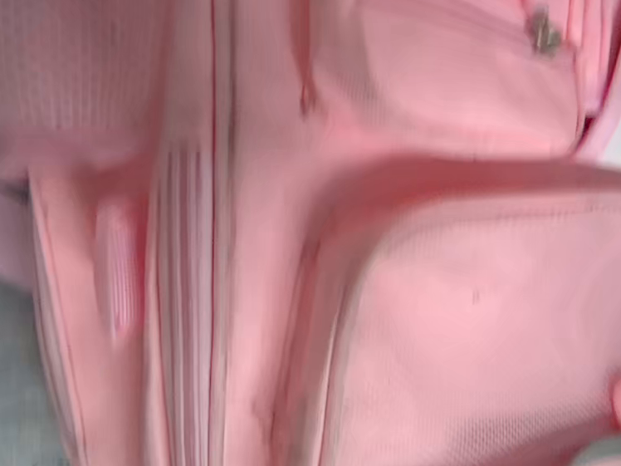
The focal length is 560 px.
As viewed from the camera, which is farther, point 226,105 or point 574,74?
point 574,74

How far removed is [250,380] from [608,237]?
14.9 cm

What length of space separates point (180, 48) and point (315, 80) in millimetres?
36

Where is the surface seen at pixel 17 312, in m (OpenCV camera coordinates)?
(-0.107, 0.027, 0.199)

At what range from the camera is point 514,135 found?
180 mm

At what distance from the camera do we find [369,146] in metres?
0.16

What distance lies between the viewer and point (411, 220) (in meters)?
0.16

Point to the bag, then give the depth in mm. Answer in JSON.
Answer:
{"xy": [391, 245], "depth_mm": 156}

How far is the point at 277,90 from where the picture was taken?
14.0 cm

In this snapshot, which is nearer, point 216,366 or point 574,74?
point 216,366

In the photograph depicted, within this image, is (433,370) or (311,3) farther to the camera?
(433,370)

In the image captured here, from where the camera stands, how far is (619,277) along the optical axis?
227 mm

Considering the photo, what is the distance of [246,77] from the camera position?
13.5 centimetres

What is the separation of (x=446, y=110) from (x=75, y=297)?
115mm

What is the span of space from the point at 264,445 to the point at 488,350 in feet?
0.27

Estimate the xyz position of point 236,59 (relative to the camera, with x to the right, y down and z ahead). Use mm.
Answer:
(-18, -40, 133)

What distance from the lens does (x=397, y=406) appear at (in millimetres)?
174

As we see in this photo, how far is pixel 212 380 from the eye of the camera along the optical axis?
0.14m
